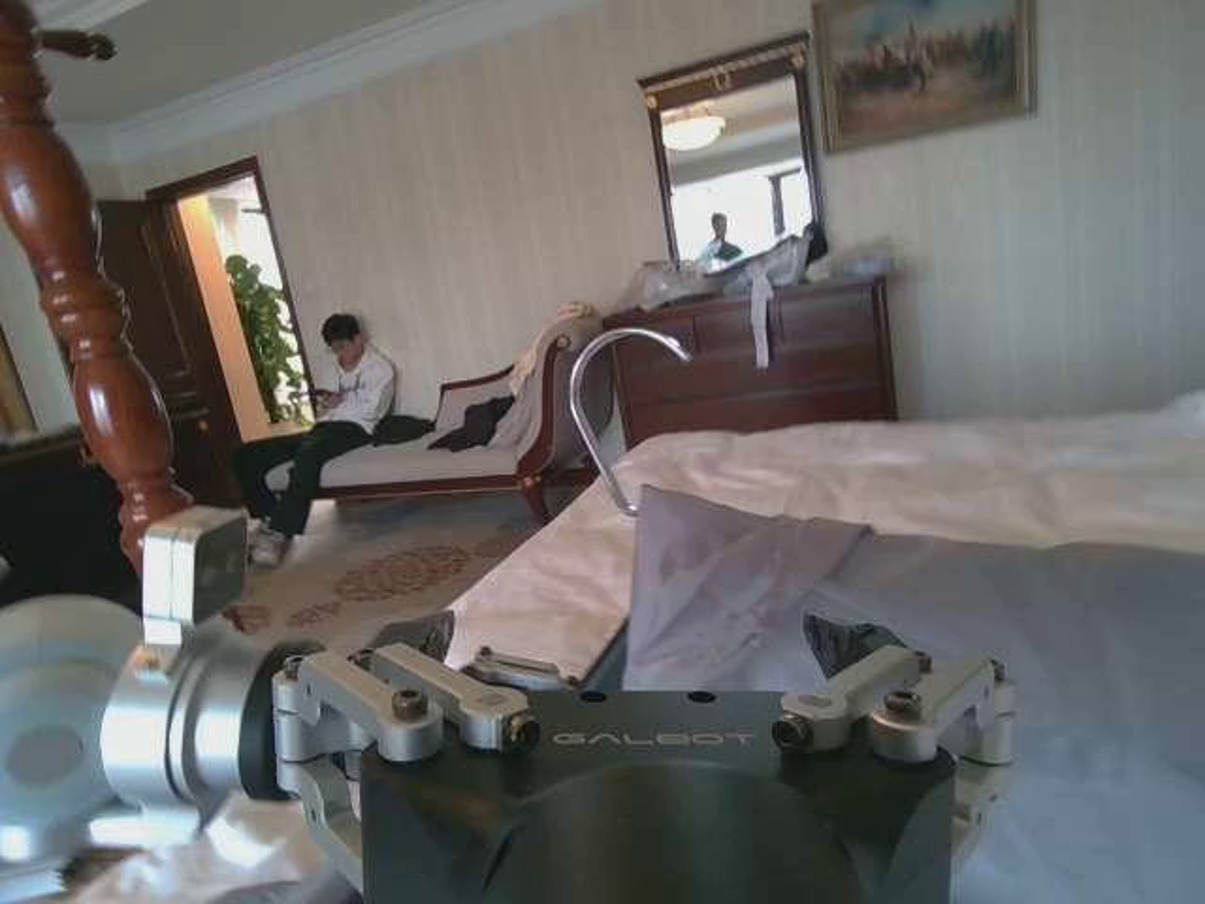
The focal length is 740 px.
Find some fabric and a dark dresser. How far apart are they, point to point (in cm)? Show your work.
Fabric: pixel (366, 387), depth ≈ 438.3 cm
Dark dresser: pixel (831, 338), depth ≈ 295.2 cm
Gap in the image plane ≈ 230.8 cm
Depth gap = 438.3 - 295.2 = 143.1 cm
Straight-line distance = sqrt(gap in the image plane^2 + depth gap^2) = sqrt(230.8^2 + 143.1^2) = 271.6 cm
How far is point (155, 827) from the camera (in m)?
0.307
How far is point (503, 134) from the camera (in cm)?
374.7
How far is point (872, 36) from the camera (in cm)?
303.1
